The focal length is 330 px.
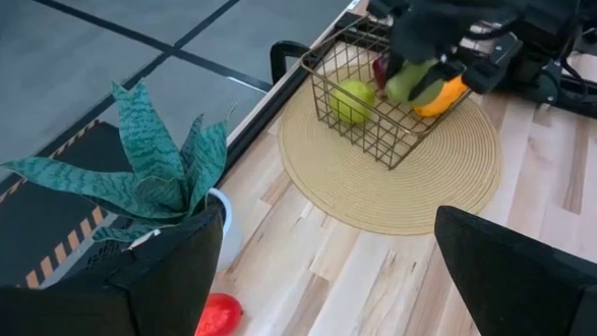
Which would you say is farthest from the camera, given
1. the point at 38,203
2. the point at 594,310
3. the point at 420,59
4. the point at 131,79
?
the point at 131,79

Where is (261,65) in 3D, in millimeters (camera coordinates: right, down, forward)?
(-235, -655, 2105)

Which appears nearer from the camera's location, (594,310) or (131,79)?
(594,310)

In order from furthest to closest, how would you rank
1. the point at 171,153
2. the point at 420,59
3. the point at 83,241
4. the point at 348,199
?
the point at 83,241
the point at 348,199
the point at 420,59
the point at 171,153

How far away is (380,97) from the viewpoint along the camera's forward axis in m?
0.617

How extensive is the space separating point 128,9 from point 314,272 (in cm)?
288.1

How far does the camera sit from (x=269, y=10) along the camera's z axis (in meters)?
2.493

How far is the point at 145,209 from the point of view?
12.73 inches

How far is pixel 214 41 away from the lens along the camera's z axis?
2.281 meters

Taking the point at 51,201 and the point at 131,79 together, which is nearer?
the point at 51,201

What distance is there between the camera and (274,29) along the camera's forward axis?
234.6 cm

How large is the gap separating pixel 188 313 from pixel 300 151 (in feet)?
1.553

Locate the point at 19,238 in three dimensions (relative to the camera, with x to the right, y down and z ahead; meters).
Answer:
(-1.197, 0.304, 1.403)

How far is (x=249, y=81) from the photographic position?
201.5cm

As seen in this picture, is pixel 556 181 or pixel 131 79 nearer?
pixel 556 181

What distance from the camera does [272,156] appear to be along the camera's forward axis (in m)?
0.549

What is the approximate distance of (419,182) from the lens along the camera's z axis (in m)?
0.509

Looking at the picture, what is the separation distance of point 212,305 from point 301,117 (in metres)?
0.351

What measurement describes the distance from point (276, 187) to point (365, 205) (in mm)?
139

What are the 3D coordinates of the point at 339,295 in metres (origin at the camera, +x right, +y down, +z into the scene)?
(0.052, 0.162, 0.418)

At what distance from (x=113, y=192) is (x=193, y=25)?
2.427m

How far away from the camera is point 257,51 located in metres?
2.195

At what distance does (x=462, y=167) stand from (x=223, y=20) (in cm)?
234.3
